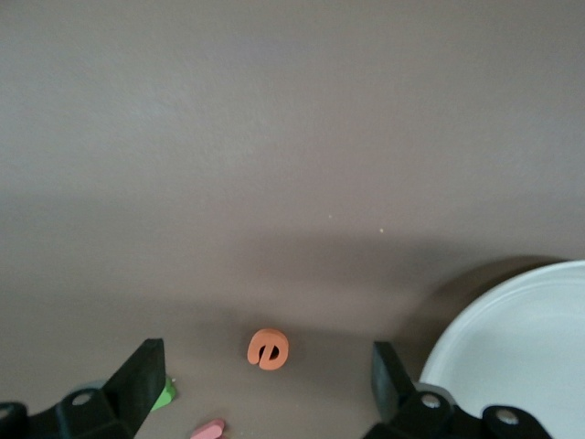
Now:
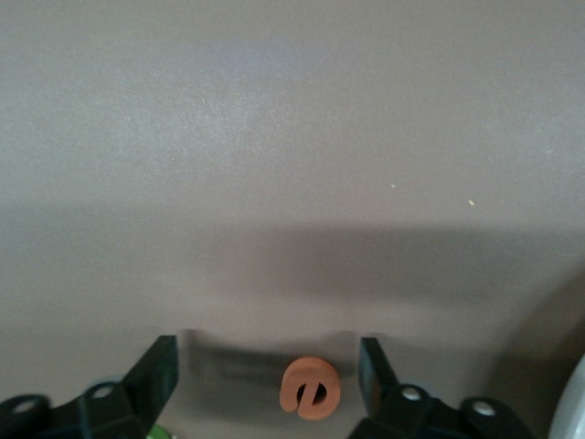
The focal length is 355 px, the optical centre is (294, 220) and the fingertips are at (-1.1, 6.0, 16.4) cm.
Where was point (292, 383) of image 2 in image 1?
[256, 345]
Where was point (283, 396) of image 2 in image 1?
[250, 353]
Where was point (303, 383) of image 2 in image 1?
[263, 345]
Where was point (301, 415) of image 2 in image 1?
[261, 366]
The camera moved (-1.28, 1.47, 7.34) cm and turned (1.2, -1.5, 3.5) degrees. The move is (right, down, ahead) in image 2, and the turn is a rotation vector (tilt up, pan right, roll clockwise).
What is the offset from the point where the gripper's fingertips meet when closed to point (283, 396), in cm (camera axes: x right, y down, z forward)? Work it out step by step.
Match in image 1: (250, 353)
Lens distortion: small
With the camera's turn undone = (250, 353) rotated by (-1.2, 1.5, -3.5) degrees = (268, 363)
Parallax in y = 363 - 396 = -33 px
Pixels from centre = 363 - 220 = 143 px
Depth = (focal length * move down - pixels from centre * move ahead) / parallax = (355 * 1.47 - 143 * 7.34) / (-33) = (521.85 - 1049.62) / (-33) = -527.77 / (-33) = 16.0 cm
Right of the camera = (x - centre x) * depth / focal length = (283 - 294) * 16.0 / 355 = -0.5 cm
Down from the camera = (y - centre y) * depth / focal length = (396 - 220) * 16.0 / 355 = 7.9 cm
From the fingertips = (right, down, depth) - fingertips = (-0.5, 7.9, 16.0) - (-1.1, 6.0, 16.4) = (0.6, 1.9, -0.4) cm
Would closing now pinch that exact spot? no
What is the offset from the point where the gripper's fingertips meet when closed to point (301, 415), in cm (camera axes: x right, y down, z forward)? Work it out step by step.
Match in image 1: (261, 366)
Lens distortion: small
With the camera's turn undone = (261, 366) rotated by (-1.2, 1.5, -3.5) degrees = (279, 376)
Parallax in y = 376 - 415 = -39 px
Pixels from centre = 376 - 220 = 156 px
Depth = (focal length * move down - pixels from centre * move ahead) / parallax = (355 * 1.47 - 156 * 7.34) / (-39) = (521.85 - 1145.04) / (-39) = -623.19 / (-39) = 16.0 cm
Right of the camera = (x - centre x) * depth / focal length = (301 - 294) * 16.0 / 355 = 0.3 cm
Down from the camera = (y - centre y) * depth / focal length = (415 - 220) * 16.0 / 355 = 8.8 cm
From the fingertips = (right, down, depth) - fingertips = (0.3, 8.8, 16.0) - (-1.1, 6.0, 16.4) = (1.4, 2.8, -0.4) cm
Would closing now pinch that exact spot? no
